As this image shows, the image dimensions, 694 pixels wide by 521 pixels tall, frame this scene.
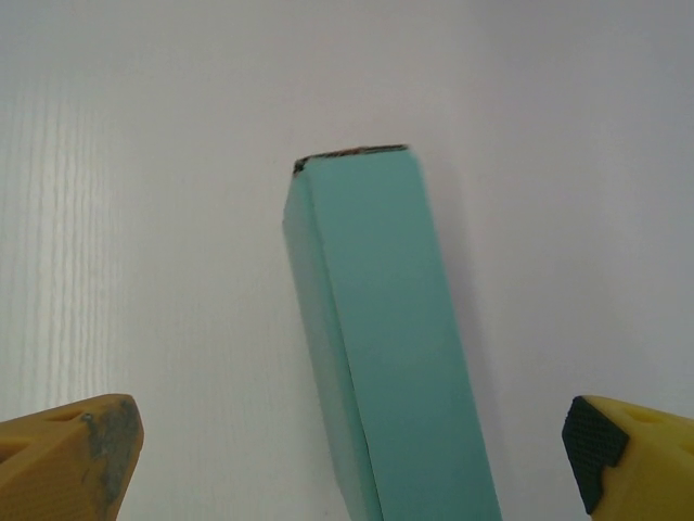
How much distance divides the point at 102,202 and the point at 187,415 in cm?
12.2

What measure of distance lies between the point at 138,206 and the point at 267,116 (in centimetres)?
8.9

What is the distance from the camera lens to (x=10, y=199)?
21.8 centimetres

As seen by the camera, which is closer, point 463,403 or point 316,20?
point 463,403

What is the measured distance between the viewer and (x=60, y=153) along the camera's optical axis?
22.5cm

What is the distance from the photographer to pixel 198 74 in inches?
9.61

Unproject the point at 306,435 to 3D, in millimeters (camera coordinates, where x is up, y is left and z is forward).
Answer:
(-96, 23, 230)

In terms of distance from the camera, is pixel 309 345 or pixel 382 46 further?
pixel 382 46

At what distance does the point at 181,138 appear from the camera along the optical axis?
0.238 m

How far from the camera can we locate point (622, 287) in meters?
0.279

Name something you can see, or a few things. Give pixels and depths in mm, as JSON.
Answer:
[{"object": "paper box", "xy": [396, 338], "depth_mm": 134}, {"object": "white tabletop", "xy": [130, 163], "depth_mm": 231}]

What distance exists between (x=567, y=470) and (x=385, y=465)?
7.48 inches

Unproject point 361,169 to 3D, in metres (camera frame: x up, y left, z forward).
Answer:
(0.029, -0.004, 0.139)

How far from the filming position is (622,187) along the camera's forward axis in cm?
28.9

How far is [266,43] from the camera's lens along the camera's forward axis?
254 millimetres

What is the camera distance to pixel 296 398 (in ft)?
0.761

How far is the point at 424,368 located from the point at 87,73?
240 millimetres

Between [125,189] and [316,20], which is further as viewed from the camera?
[316,20]
